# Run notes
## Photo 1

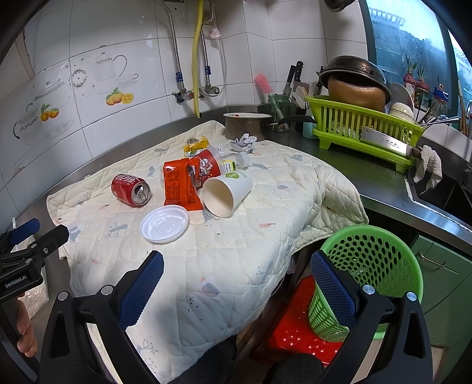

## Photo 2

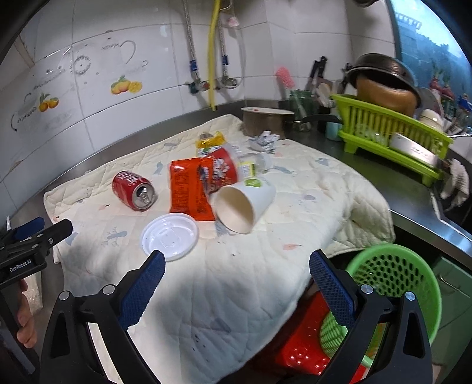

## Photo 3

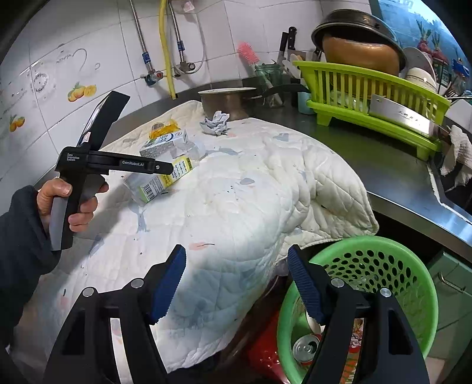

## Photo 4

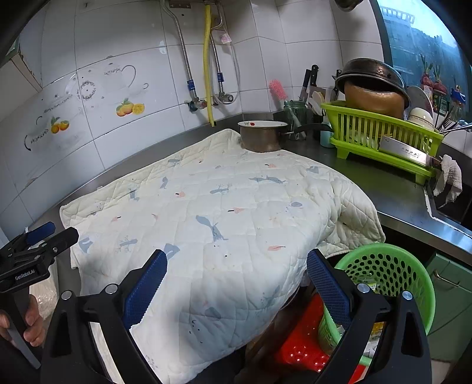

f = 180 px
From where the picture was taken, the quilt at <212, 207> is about 400 mm away.
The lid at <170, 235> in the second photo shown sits 277 mm from the camera.
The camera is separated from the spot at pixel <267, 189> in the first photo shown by 384 mm.
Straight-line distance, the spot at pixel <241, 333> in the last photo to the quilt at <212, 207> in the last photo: 268 mm.
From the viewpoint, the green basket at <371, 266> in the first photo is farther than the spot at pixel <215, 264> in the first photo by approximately 117 mm.
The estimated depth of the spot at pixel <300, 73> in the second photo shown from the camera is 679 mm.
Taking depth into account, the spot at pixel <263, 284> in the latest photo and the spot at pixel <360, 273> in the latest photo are 293 mm apart.
